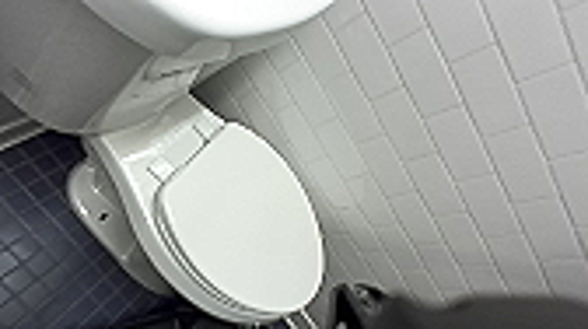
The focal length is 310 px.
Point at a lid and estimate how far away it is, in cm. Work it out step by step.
Pixel: (236, 211)
Edges: (191, 164), (313, 295)
Size in pixels = √((313 - 191)² + (295 - 164)²) = 179 px
Physical size ≈ 42.4 cm
Distance from the camera = focal length · physical size / size in pixels = 310 · 42.4 / 179 = 73.4 cm
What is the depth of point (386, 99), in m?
0.620
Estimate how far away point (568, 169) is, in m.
0.528
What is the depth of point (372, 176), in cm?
72.8
